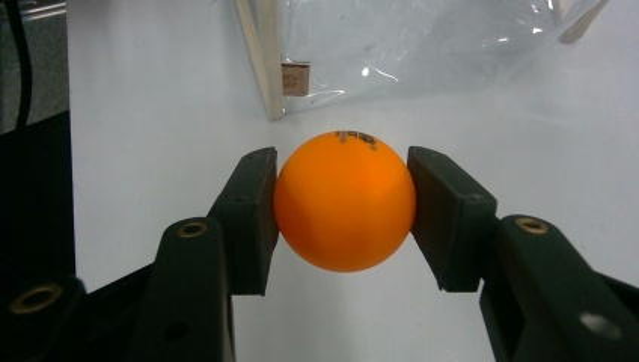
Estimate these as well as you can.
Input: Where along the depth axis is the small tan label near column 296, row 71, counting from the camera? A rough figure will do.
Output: 8 in
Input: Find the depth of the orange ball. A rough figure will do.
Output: 4 in
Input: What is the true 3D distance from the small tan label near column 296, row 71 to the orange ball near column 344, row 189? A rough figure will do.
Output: 5 in
